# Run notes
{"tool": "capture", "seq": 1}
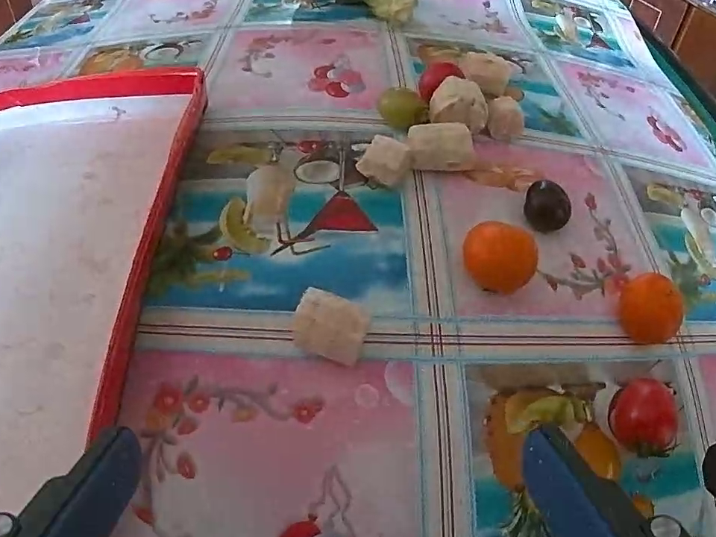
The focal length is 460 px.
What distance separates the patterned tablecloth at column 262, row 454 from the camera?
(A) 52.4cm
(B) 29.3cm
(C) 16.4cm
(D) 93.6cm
C
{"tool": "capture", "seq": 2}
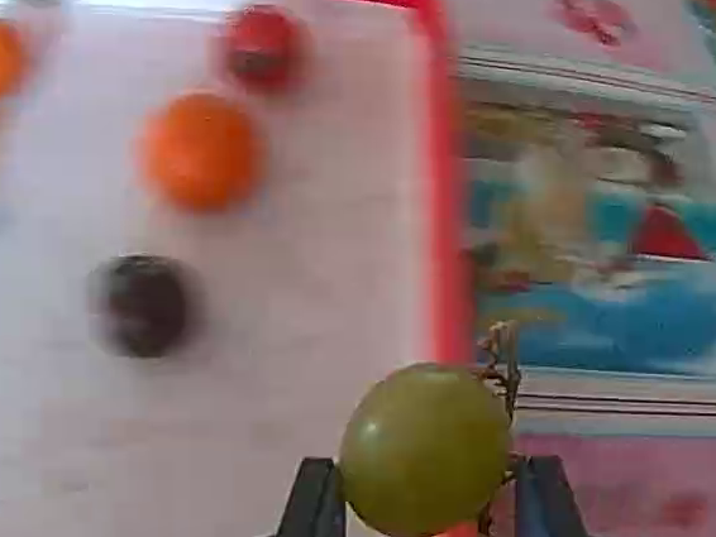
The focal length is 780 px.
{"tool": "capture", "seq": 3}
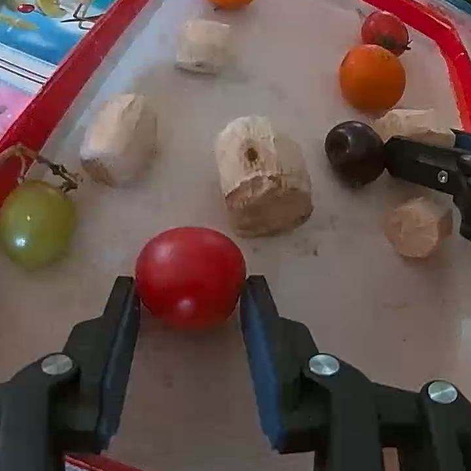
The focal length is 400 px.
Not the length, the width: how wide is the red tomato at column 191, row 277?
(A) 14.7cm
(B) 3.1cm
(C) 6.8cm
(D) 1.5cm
B
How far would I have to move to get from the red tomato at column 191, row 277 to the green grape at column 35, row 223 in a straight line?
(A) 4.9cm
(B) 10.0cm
A
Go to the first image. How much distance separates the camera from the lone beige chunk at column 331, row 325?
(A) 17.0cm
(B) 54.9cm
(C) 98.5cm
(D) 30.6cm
A
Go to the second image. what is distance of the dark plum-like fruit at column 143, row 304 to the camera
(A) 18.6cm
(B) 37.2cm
A
